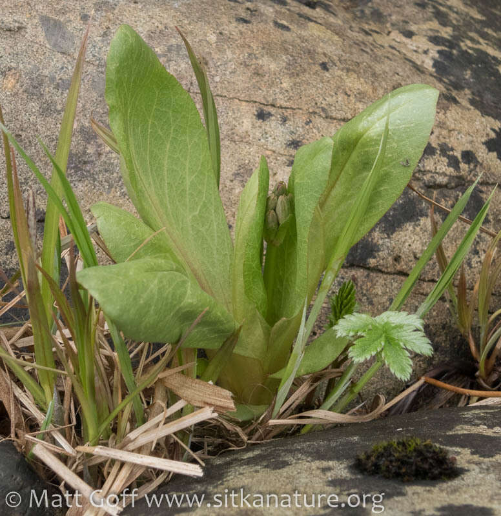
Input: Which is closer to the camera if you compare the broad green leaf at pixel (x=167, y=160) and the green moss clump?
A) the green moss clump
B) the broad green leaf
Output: A
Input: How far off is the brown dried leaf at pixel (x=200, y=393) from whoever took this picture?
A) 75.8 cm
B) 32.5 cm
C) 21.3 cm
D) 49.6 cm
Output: B
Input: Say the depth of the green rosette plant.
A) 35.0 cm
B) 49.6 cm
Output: A
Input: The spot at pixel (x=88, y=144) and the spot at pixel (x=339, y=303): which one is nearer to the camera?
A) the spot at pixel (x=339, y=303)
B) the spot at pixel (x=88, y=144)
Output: A
